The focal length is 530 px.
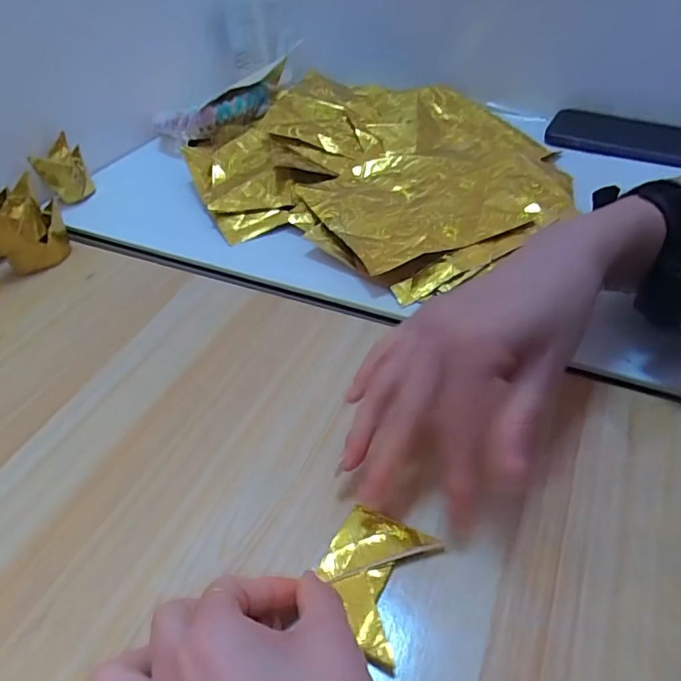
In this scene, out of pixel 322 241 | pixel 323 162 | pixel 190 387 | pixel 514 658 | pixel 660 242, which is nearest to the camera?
pixel 514 658

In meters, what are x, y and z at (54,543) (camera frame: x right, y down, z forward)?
(-0.142, 0.101, 0.262)

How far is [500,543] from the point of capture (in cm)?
24.6

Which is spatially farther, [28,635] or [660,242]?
[660,242]

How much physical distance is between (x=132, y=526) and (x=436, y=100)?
485mm

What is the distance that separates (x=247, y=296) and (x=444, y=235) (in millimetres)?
152

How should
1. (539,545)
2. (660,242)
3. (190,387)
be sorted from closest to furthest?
(539,545) → (660,242) → (190,387)

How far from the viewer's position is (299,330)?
36.6cm

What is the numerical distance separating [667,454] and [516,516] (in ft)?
0.324

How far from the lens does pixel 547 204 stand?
42.5 cm

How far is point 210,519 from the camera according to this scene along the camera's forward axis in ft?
0.879

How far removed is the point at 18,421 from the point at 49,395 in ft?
0.079

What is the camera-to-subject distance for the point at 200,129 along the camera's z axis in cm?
54.1

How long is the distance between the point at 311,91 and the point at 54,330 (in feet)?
1.122

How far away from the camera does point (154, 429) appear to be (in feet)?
1.023

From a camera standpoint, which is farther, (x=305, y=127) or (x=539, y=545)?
(x=305, y=127)

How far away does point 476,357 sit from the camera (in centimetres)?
22.5

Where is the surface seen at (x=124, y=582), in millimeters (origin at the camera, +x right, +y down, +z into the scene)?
(-101, 114, 248)

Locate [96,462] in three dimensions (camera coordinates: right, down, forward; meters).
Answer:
(-0.137, 0.068, 0.297)

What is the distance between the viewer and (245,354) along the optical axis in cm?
35.3

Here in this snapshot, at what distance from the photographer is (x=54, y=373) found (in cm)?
35.6

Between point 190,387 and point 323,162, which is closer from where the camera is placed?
point 190,387

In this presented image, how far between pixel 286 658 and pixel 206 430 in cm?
15.6
